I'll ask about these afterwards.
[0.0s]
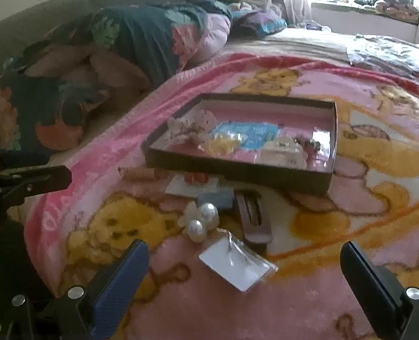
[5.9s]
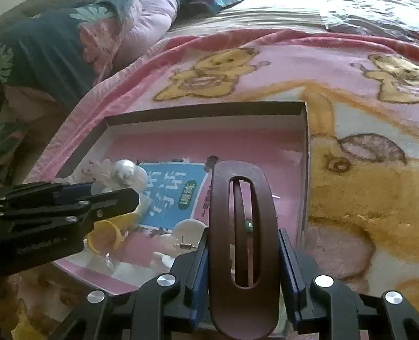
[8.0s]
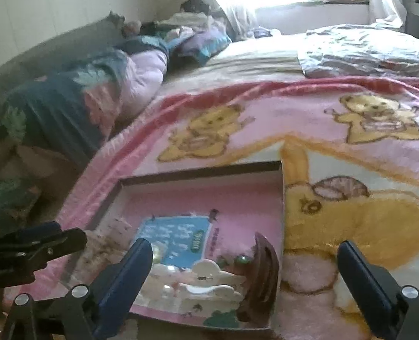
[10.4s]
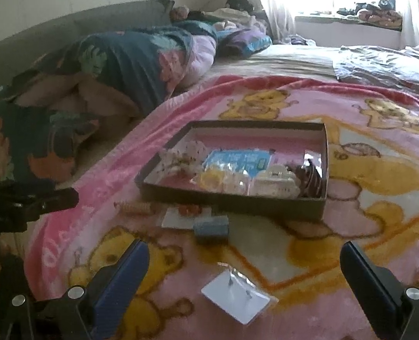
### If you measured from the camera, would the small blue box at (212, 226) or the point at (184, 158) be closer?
the small blue box at (212, 226)

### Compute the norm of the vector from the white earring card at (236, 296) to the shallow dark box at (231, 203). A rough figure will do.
approx. 0.14 meters

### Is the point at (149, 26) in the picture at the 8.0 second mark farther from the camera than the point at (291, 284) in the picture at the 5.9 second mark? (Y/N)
Y

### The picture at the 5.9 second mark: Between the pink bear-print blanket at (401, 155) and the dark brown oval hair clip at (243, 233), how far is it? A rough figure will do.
approx. 0.21 meters

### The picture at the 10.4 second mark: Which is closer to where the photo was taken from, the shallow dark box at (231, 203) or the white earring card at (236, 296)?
the white earring card

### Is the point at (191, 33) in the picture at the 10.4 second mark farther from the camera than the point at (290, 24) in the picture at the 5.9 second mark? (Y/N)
Y

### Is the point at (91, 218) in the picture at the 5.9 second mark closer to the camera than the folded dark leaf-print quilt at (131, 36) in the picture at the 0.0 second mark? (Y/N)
Y

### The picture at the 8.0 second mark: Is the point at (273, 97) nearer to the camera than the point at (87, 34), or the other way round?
the point at (273, 97)

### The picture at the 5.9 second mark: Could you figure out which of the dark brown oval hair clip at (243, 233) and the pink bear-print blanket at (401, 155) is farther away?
the pink bear-print blanket

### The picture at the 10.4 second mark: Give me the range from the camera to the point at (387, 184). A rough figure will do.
approx. 0.30 meters

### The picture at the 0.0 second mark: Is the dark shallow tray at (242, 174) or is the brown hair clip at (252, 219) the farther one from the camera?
the dark shallow tray

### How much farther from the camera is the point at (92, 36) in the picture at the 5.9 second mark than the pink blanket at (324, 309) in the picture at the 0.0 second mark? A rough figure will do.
0.28 meters

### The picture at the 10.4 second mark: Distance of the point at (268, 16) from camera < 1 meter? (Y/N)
N

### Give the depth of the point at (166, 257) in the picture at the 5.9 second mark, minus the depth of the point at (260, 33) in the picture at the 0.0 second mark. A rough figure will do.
-1.05 meters

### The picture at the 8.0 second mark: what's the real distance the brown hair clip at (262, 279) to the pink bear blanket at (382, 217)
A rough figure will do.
approx. 0.17 meters

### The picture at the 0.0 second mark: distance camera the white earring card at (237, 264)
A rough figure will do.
approx. 0.22 meters

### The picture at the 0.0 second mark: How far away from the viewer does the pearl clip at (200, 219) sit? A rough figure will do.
approx. 0.26 meters

